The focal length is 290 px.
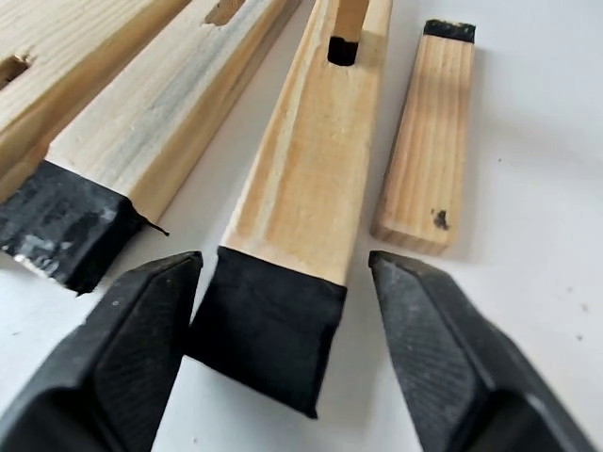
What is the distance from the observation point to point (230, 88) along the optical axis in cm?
13.0

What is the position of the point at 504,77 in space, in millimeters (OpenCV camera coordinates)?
(105, -83, 143)

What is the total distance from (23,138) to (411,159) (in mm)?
142

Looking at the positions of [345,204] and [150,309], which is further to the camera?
[345,204]

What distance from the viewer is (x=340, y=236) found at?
92 millimetres

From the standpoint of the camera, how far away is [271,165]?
3.91 inches

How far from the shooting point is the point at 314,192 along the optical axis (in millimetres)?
95

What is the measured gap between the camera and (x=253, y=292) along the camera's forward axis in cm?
8.2

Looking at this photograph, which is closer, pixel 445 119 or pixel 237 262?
pixel 237 262

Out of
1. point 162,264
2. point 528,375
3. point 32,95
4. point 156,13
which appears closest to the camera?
point 528,375

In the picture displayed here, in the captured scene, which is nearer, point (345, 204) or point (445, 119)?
point (345, 204)

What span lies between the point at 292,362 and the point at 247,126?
10.5 cm

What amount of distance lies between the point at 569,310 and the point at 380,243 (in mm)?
68

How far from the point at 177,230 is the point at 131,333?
57 millimetres

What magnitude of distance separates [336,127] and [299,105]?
17 millimetres

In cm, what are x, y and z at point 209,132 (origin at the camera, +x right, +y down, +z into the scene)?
(-3.8, -4.8, 12.5)

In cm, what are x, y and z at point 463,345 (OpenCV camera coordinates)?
(3.2, 2.0, 5.5)

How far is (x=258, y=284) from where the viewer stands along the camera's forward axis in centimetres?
8.3

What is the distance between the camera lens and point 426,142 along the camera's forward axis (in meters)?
0.118

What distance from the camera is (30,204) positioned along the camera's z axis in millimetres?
93

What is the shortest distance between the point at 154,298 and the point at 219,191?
6.0 centimetres

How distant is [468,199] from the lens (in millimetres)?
116

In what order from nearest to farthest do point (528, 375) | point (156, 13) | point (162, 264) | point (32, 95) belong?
point (528, 375)
point (162, 264)
point (32, 95)
point (156, 13)
